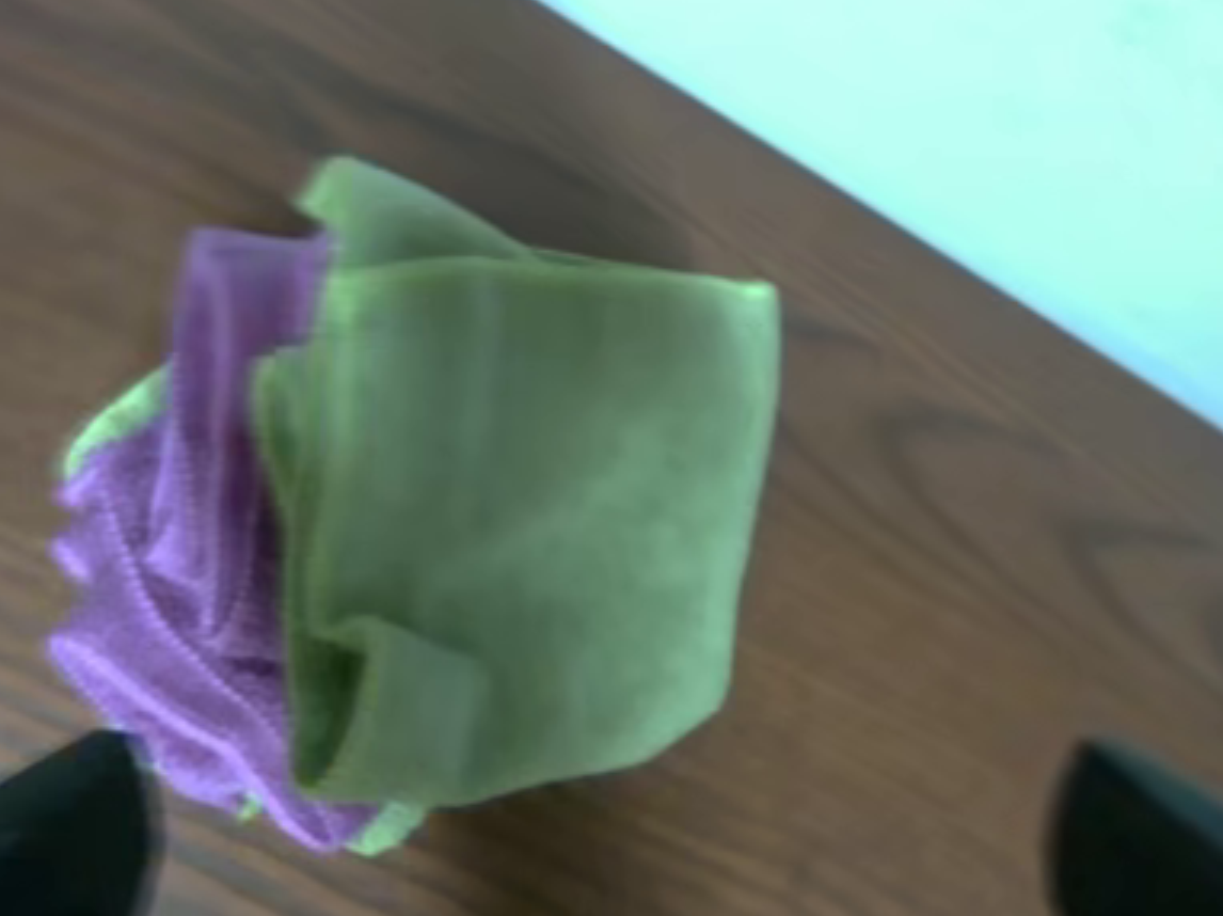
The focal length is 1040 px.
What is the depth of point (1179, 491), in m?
0.512
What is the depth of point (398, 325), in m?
0.226
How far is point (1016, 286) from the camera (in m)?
0.513
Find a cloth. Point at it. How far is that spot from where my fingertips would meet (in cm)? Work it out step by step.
Where the fingertips would meet: at (579, 786), depth ≈ 9.5 cm
Cloth: at (513, 414), depth ≈ 24.2 cm
Forward = object depth - fingertip depth = 24.2 - 9.5 = 14.7 cm
Right of the fingertips ≈ -1.7 cm
Down from the fingertips ≈ -3.5 cm
Distance = sqrt(forward^2 + right^2 + down^2) = sqrt(14.7^2 + (-1.7)^2 + (-3.5)^2) = 15.2 cm
